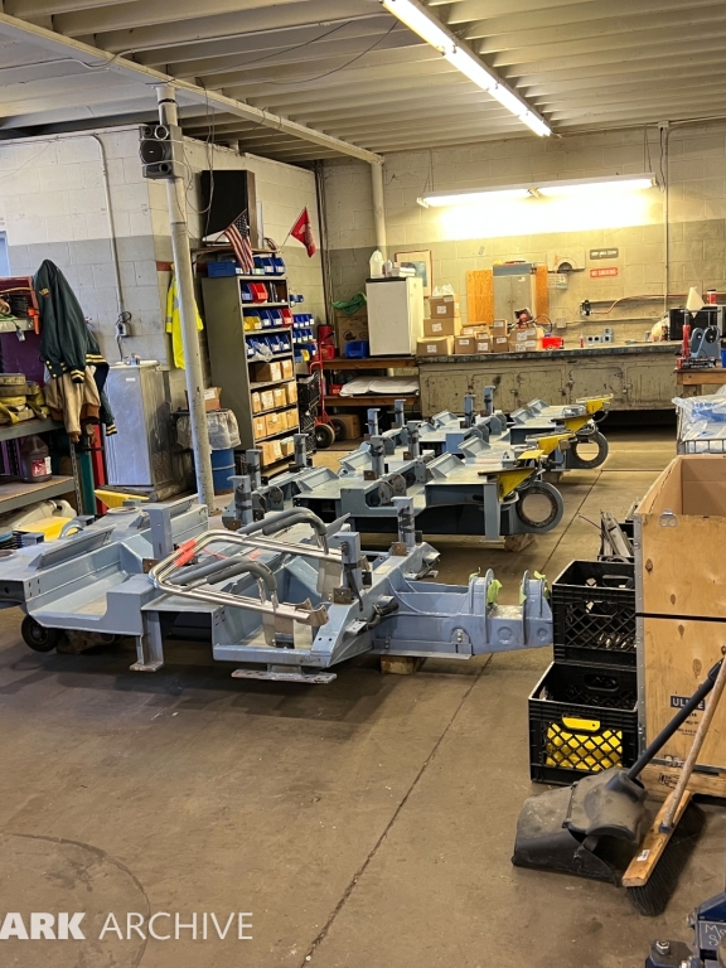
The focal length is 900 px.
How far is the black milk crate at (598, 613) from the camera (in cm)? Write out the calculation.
Endpoints: (593, 560), (593, 662)
True size ≈ 35.0 cm
Size in the image = 662 - 560 = 102 px
Depth = focal length * true size / size in the image = 900 * 35.0 / 102 = 308.8 cm
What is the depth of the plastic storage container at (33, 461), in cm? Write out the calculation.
Endpoints: (35, 435), (35, 481)
True size ≈ 34.5 cm
Size in the image = 481 - 435 = 46 px
Depth = focal length * true size / size in the image = 900 * 34.5 / 46 = 675.0 cm
